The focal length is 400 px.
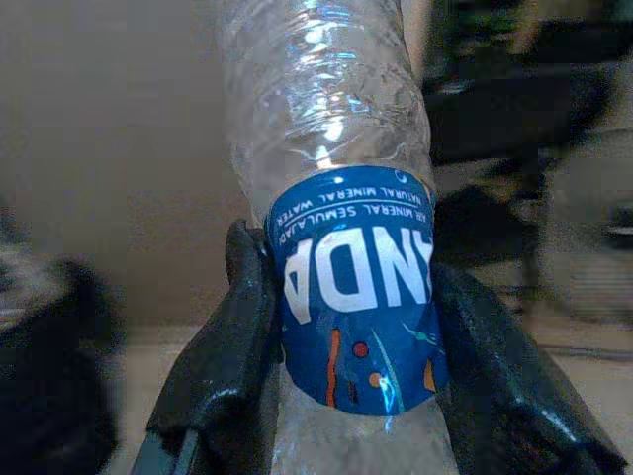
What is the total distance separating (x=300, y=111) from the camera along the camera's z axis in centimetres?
9.6

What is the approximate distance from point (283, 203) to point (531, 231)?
0.894 meters

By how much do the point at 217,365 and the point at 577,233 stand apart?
105.8 centimetres

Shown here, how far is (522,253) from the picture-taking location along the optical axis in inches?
32.23

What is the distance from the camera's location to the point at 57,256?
85.6cm

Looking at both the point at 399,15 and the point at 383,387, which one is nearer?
the point at 383,387

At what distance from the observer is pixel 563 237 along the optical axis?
3.049 ft

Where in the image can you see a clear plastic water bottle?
(330, 149)

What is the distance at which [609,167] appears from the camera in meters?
0.873

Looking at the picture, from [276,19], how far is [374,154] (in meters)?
0.048

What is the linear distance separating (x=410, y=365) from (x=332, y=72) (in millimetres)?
71

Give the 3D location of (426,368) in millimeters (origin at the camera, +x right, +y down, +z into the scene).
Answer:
(19, 24, 74)

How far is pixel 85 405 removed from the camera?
82.3 centimetres

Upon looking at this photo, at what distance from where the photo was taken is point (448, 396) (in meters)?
0.075

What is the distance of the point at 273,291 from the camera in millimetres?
78

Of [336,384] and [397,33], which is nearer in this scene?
[336,384]

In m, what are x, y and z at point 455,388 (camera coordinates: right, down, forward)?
(0.025, 0.028, 0.073)

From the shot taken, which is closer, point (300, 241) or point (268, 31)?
point (300, 241)
